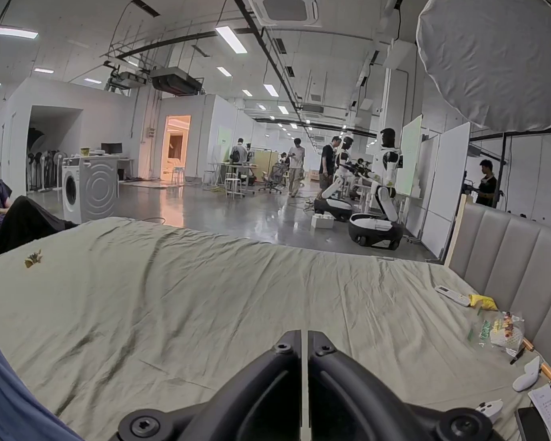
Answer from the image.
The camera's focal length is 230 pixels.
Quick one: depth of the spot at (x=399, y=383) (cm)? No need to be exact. 31 centimetres
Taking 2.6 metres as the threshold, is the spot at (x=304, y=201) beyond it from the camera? yes
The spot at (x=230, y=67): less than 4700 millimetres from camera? no
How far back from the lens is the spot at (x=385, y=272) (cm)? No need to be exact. 82 centimetres
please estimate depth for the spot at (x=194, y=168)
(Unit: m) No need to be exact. 7.13 metres
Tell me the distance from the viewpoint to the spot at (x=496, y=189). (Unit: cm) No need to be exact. 93 centimetres
